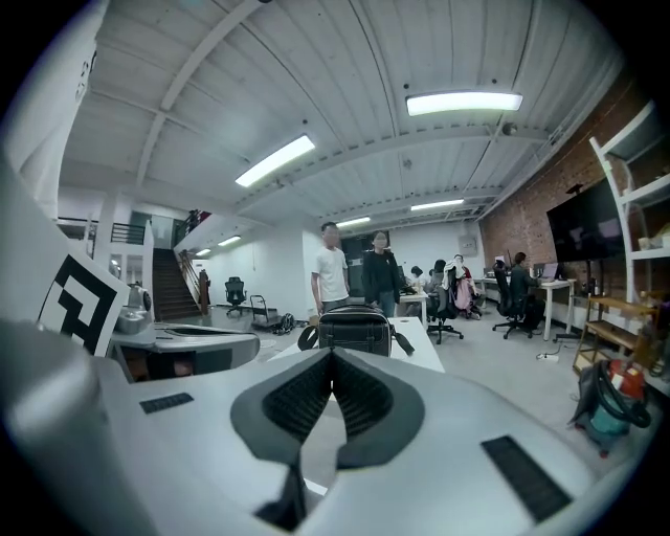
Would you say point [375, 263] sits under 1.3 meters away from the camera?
nope
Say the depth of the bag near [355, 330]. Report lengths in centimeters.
Approximately 48.6 centimeters.
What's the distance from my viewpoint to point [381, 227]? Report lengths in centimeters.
Close to 478.4 centimeters.
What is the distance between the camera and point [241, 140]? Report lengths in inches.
It's about 58.5 inches away.
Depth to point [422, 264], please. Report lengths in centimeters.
439.4 centimeters.
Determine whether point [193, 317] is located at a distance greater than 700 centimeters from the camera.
nope
